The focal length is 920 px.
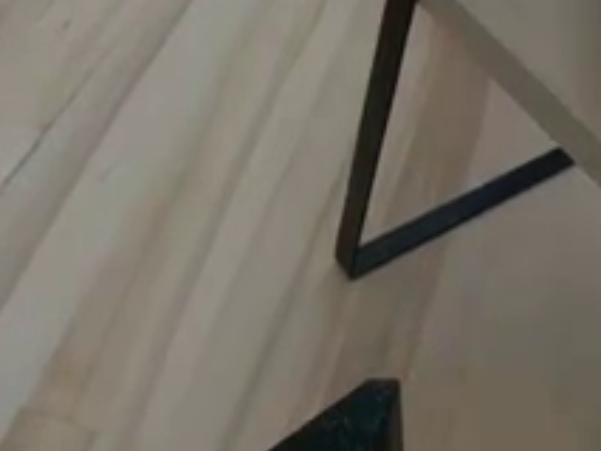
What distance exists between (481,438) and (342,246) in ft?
0.28

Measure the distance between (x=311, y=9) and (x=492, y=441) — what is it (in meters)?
0.23

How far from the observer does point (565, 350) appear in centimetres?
34.2

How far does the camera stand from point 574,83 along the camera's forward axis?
0.21 m

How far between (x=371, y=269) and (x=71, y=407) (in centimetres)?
11.8

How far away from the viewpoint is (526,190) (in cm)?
39.3

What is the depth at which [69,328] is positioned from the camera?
335 millimetres

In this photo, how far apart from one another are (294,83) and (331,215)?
0.08 m

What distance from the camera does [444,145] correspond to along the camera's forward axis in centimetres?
40.4

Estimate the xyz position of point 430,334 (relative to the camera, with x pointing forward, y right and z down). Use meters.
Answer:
(0.343, 0.050, 0.041)

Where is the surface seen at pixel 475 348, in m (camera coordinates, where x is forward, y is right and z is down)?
(0.340, 0.067, 0.047)

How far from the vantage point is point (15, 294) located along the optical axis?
34.2cm

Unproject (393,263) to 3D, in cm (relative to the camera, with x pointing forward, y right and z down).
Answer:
(36.1, 3.8, 1.5)

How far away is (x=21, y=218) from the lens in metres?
0.36

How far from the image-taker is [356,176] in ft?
1.01

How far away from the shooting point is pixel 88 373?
1.063ft
